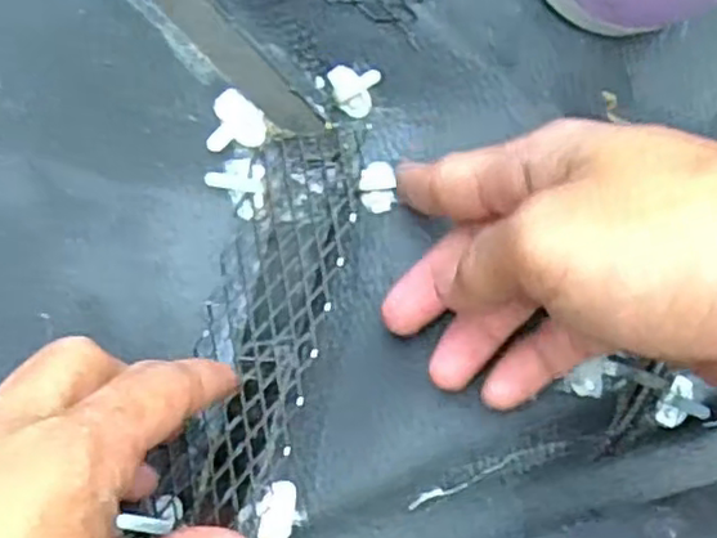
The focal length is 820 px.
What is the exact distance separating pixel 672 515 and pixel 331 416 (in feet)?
0.392

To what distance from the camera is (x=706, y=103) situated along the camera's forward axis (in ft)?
1.113

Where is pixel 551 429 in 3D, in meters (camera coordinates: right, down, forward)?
(0.069, 0.057, 0.292)

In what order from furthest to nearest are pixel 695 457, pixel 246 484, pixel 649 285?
pixel 695 457
pixel 246 484
pixel 649 285

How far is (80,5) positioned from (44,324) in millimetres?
111

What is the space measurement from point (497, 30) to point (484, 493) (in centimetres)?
17.6

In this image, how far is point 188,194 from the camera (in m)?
0.298

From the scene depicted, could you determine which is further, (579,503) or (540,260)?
(579,503)

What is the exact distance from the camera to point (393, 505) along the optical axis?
29.2 centimetres

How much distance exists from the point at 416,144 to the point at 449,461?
0.123 metres

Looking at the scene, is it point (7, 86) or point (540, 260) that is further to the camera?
point (7, 86)

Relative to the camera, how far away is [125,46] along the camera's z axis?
289mm

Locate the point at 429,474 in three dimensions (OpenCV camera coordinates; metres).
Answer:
(0.025, 0.072, 0.289)

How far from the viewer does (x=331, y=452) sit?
29.4cm

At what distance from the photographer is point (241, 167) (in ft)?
0.980

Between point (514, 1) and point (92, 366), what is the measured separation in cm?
20.8

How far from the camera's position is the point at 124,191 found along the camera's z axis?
297 mm

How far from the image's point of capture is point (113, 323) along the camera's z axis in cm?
29.4

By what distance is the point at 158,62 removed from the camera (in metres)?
0.291

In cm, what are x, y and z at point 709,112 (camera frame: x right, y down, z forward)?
(14.6, -6.5, 33.9)

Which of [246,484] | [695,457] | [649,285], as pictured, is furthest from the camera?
[695,457]

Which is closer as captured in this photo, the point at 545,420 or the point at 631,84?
the point at 545,420
